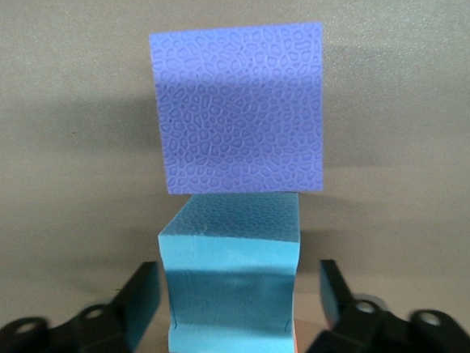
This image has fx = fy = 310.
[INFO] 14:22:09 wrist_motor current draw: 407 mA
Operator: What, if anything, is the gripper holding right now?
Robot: Nothing that can be seen
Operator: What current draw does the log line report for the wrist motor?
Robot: The log line reports a wrist motor current draw of 407 mA.
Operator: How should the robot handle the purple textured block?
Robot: Grip it gently by two opposite sides, as it looks like soft foam that could dent.
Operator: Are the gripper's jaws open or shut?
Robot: Open
